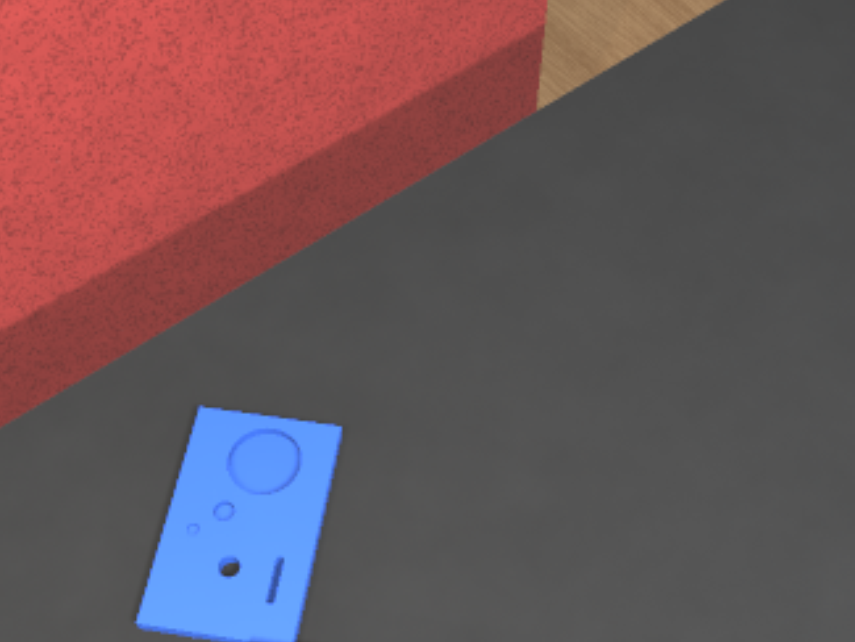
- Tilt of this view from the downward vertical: 33 deg
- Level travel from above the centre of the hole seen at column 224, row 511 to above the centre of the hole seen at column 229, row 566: 3.8 cm
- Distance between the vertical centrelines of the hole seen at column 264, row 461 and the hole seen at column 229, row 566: 7.4 cm
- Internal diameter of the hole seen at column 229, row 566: 1.4 cm
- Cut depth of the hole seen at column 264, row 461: 0.8 cm
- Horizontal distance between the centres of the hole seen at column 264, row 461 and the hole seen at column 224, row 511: 4.2 cm
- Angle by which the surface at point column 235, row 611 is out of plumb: 90 deg
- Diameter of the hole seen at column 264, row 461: 4.8 cm
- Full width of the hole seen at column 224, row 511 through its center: 1.4 cm
